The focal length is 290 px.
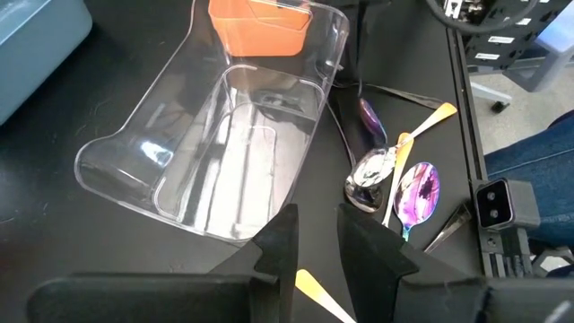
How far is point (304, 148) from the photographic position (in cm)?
35.9

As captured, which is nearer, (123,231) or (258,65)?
(123,231)

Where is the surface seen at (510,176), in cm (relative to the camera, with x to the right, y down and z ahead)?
(36.9, 2.0, 47.9)

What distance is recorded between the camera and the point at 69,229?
12.47 inches

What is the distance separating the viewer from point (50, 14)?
0.36m

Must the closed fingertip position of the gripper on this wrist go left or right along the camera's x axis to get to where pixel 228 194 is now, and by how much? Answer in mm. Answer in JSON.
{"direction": "left", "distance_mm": 80}

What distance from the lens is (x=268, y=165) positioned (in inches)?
13.73

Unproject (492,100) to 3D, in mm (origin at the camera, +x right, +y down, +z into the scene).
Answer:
(980, -305, 1384)

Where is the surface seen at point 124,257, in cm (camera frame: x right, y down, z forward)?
(-17.5, 9.9, 30.4)

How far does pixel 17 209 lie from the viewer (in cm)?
32.6

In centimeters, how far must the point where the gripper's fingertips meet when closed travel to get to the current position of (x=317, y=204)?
22.2

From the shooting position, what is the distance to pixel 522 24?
0.55 metres

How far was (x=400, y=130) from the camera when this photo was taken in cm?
36.7

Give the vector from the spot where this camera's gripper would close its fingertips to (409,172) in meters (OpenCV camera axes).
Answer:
(0.119, -0.010, 0.202)

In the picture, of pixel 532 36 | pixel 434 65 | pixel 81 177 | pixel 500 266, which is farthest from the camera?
pixel 532 36

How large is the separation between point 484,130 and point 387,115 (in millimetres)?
1221

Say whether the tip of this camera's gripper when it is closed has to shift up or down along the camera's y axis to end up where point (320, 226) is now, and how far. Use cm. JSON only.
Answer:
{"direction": "down", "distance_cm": 4.9}

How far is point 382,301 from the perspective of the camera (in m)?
0.07

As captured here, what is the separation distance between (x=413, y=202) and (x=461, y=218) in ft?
0.21

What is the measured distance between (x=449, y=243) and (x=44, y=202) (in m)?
0.46

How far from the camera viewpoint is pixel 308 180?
1.119 feet

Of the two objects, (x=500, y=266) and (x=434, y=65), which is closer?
(x=500, y=266)

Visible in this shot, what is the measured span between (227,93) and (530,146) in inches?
19.94

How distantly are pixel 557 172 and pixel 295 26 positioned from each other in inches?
18.54

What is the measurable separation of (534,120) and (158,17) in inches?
63.53

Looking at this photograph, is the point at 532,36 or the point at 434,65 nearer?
the point at 434,65

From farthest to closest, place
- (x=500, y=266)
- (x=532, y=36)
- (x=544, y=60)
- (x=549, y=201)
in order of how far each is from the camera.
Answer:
(x=544, y=60), (x=532, y=36), (x=549, y=201), (x=500, y=266)
